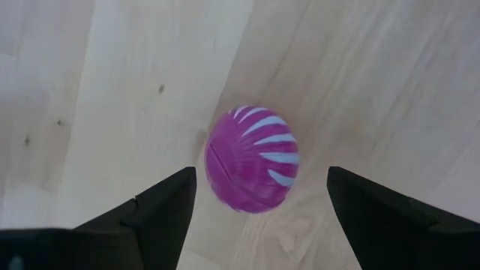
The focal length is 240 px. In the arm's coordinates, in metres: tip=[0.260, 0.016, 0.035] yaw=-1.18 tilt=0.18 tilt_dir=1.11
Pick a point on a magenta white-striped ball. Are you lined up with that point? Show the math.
Magenta white-striped ball: pixel (253, 159)
Going straight down, the gripper lands at: (264, 178)
Offset right in the image ≈ -0.005 m
Offset up in the image ≈ 0.009 m
Image right, in the arm's axes = (cos(yaw), sin(yaw)) = (cos(-1.18), sin(-1.18)) = (0.381, -0.925)
Image up, in the arm's axes = (-sin(yaw), cos(yaw)) = (0.925, 0.381)
Move = offset right × image right + offset up × image up = -0.005 × (0.381, -0.925) + 0.009 × (0.925, 0.381) = (0.006, 0.008) m
New position = tip + move = (0.260, 0.016) + (0.006, 0.008) = (0.266, 0.024) m
Distance to move = √(0.006² + 0.008²) = 0.010 m
Lined up (within 0.02 m)? 0.010 < 0.02, so yes
